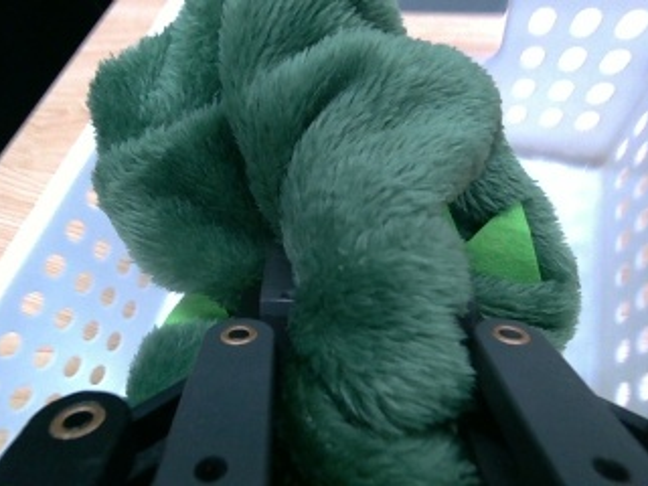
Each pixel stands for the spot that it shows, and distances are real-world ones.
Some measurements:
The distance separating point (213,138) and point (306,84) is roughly 1.0 inches.
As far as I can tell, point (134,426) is 2.5 inches from the camera.
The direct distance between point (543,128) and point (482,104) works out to 5.8 inches.
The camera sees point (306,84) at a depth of 3.2 inches.
